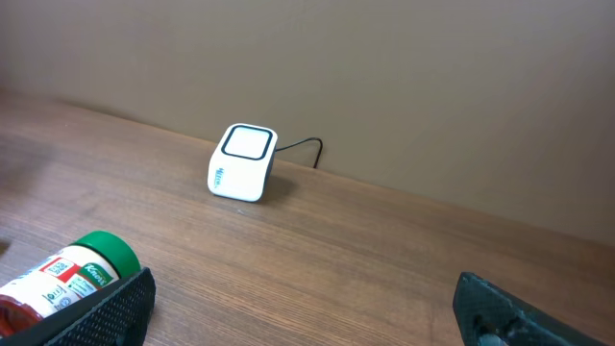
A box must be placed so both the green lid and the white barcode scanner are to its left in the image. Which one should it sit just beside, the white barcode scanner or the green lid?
The white barcode scanner

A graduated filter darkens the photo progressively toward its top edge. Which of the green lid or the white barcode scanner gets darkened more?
The white barcode scanner

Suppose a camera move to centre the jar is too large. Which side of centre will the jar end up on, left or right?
Right

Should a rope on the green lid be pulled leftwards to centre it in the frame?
No

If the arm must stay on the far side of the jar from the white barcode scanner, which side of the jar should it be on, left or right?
Left

